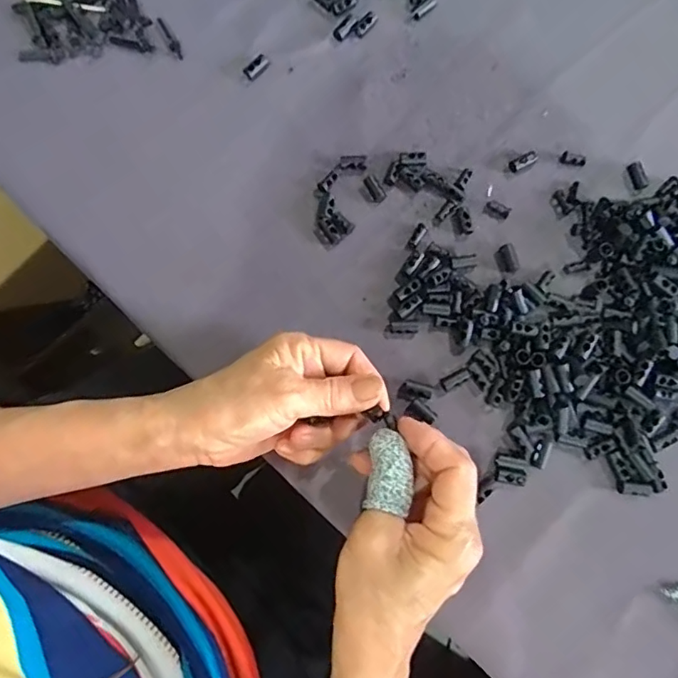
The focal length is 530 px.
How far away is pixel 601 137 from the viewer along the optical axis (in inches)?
14.96

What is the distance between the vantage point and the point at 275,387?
27.1 centimetres

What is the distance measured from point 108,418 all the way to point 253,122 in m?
0.23

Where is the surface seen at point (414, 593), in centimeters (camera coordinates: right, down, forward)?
(3.5, 11.7, 24.3)

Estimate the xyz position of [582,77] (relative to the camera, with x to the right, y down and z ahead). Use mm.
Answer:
(178, -191, 388)

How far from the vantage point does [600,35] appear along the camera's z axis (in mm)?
394

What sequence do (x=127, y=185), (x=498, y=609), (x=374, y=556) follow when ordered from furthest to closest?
(x=127, y=185) > (x=498, y=609) > (x=374, y=556)

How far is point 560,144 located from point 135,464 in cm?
34.7

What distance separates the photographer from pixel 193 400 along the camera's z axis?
270 millimetres

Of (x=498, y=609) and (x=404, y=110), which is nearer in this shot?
(x=498, y=609)

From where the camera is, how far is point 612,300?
348mm

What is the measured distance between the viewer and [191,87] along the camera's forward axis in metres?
0.38

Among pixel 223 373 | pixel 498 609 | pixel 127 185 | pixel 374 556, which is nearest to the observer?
pixel 374 556

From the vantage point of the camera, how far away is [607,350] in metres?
0.34

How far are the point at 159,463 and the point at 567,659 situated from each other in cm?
26.5

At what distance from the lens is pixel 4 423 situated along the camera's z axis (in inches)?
10.46

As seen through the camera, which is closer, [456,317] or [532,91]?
[456,317]

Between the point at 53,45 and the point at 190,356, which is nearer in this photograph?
the point at 190,356

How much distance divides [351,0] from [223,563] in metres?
0.46

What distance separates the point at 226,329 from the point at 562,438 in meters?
0.23

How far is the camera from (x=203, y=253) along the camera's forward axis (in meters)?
0.36

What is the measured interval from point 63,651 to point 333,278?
25.4 cm

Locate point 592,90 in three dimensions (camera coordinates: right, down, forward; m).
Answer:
(0.185, -0.181, 0.387)
